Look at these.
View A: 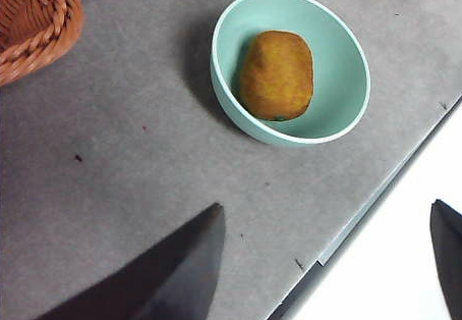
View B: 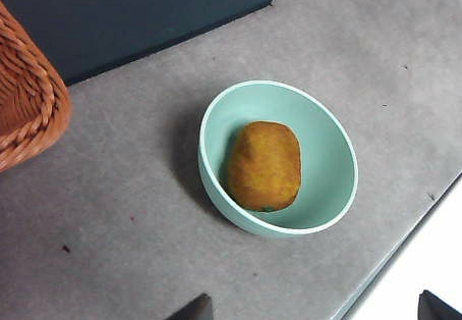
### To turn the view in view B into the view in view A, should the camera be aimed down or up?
Down

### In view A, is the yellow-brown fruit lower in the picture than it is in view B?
No

